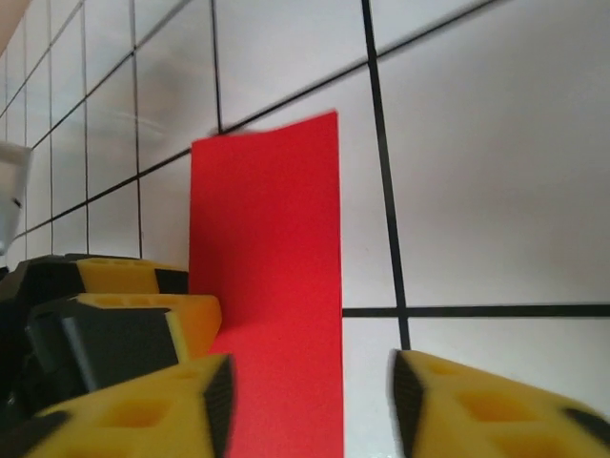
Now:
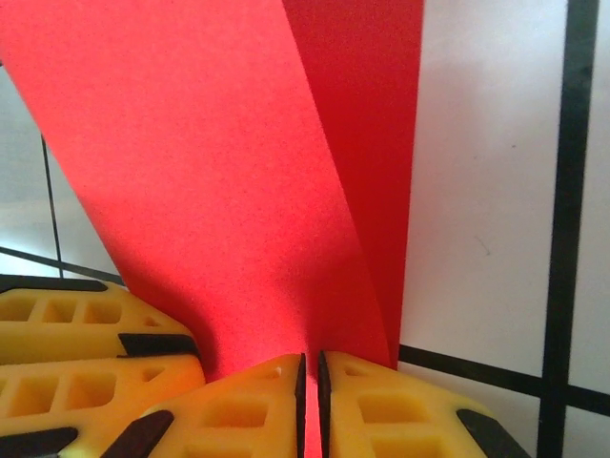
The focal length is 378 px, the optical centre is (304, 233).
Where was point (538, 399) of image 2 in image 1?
[397, 318]
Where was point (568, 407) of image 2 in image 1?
[408, 318]
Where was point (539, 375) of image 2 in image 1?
[395, 305]
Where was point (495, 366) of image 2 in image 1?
[378, 307]
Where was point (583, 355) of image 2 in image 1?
[409, 290]
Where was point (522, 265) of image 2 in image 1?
[381, 253]
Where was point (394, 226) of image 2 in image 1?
[328, 245]
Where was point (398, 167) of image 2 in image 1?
[326, 217]
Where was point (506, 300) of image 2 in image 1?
[377, 271]
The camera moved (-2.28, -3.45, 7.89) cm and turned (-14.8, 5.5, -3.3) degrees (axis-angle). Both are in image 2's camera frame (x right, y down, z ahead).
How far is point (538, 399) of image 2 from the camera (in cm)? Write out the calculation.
Match in image 1: (397, 318)
Lens distortion: small
Without the rotation = (397, 318) rotated by (14.8, -5.5, 3.3) degrees = (355, 222)
Parallax in x = 355 - 538 = -183 px
Pixels from centre = 355 - 304 = 51 px
Depth = (focal length * move right - pixels from centre * move ahead) / parallax = (378 * (-2.28) - 51 * 7.89) / (-183) = (-861.84 - 402.39) / (-183) = -1264.23 / (-183) = 6.9 cm
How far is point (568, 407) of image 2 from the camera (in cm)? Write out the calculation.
Match in image 1: (408, 318)
Lens distortion: small
Without the rotation = (408, 318) rotated by (14.8, -5.5, 3.3) degrees = (366, 223)
Parallax in x = 366 - 568 = -202 px
Pixels from centre = 366 - 304 = 62 px
Depth = (focal length * move right - pixels from centre * move ahead) / parallax = (378 * (-2.28) - 62 * 7.89) / (-202) = (-861.84 - 489.18) / (-202) = -1351.02 / (-202) = 6.7 cm
